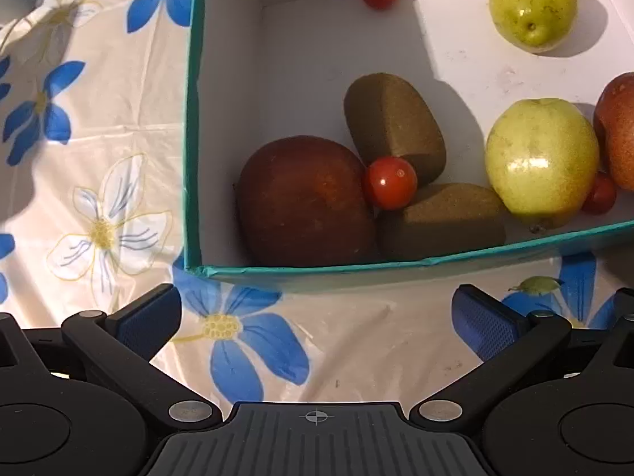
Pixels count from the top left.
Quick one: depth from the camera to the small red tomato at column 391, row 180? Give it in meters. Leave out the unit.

0.184

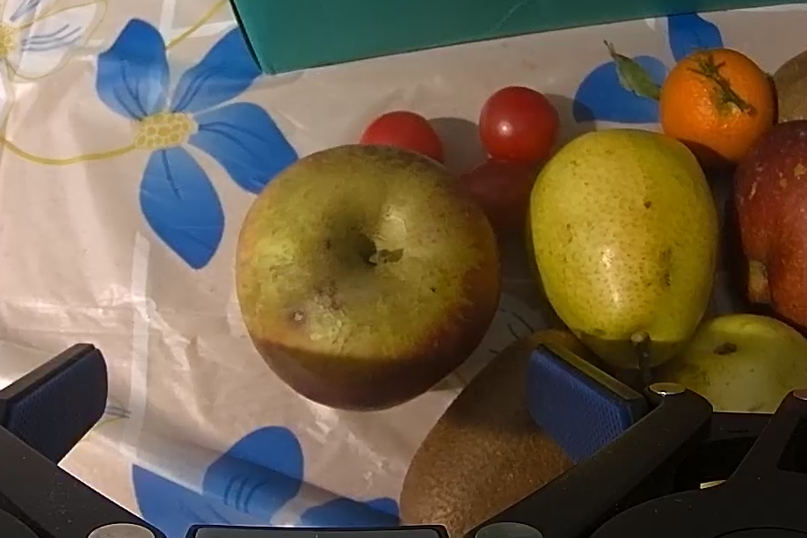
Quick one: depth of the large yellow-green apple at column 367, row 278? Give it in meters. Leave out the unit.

0.152

